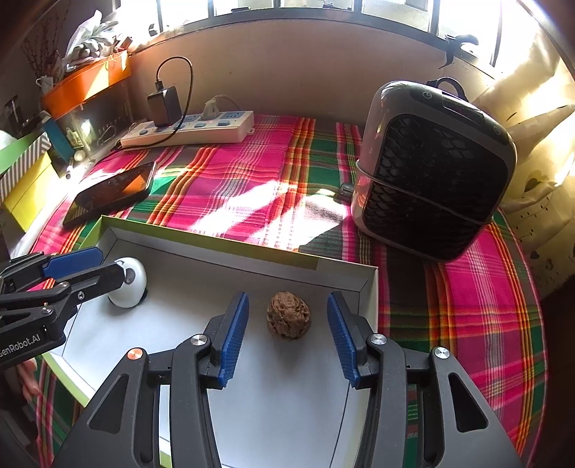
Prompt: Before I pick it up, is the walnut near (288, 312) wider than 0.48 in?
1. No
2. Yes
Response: 2.

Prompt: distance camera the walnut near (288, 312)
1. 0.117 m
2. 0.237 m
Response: 1.

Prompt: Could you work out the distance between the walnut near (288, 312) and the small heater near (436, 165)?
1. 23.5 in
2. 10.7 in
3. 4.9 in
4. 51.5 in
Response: 3.

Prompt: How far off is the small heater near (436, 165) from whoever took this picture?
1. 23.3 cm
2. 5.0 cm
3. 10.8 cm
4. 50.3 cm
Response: 3.

